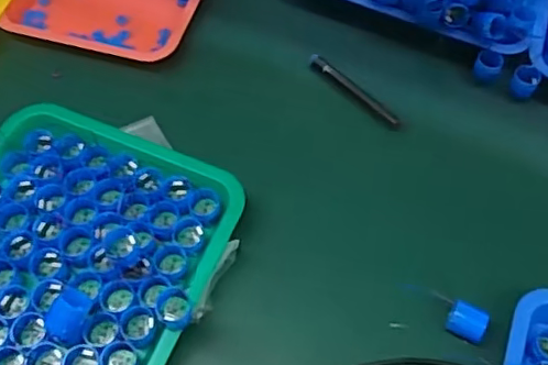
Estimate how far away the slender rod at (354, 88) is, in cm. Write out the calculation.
Opposite edges: (310, 57), (400, 126)
Actual size ≈ 13.4 cm
Size in the image = √((400 − 310)² + (126 − 57)²) = 113 px
Focal length ≈ 620 px
Distance = focal length × actual size / size in the image = 620 × 13.4 / 113 = 73.5 cm
